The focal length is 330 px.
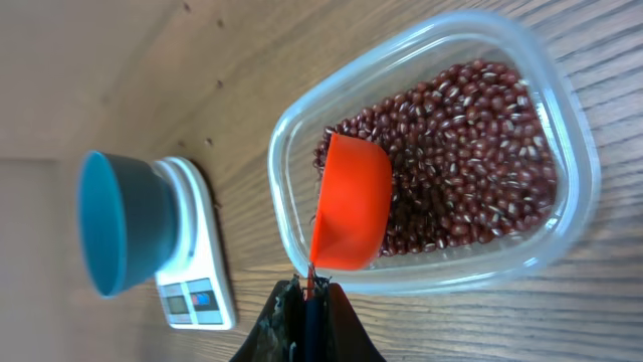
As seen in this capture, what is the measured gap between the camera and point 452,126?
173mm

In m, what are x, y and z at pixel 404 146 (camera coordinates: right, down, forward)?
(0.050, -0.019, 0.190)

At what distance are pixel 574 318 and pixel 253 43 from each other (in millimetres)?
340

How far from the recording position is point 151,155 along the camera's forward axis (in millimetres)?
516

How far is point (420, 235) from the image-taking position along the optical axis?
0.591 ft

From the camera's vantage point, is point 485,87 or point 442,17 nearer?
point 442,17

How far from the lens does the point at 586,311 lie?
0.166m

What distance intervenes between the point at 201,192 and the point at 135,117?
0.278 meters

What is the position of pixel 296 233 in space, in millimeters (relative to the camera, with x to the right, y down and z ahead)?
(-14, 34, 207)

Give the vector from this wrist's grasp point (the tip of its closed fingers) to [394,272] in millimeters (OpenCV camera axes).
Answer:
(40, 14, 79)

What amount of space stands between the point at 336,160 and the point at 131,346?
26.32 inches

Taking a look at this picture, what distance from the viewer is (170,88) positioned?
467 mm

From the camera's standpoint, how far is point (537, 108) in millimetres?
145

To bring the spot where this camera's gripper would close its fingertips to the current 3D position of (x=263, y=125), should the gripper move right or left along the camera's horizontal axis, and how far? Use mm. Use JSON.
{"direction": "left", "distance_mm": 56}

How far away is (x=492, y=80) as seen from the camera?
15.7 centimetres

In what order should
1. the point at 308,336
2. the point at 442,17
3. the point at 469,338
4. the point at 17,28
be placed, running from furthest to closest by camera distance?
1. the point at 17,28
2. the point at 469,338
3. the point at 442,17
4. the point at 308,336

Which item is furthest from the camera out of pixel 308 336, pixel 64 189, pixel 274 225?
pixel 64 189

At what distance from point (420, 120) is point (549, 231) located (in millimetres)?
88

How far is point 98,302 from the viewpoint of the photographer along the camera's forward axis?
0.729 meters

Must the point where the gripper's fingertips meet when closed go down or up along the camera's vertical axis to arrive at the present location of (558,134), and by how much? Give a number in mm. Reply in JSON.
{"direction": "up", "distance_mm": 51}

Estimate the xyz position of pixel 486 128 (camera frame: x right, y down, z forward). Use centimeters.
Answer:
(8.4, -2.6, 16.2)

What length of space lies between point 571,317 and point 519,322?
25 millimetres

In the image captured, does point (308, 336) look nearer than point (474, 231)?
Yes

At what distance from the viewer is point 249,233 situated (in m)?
0.352

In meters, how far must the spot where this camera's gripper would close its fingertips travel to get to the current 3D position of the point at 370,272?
0.093

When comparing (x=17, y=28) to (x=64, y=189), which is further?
(x=64, y=189)

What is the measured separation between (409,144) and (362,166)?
0.213ft
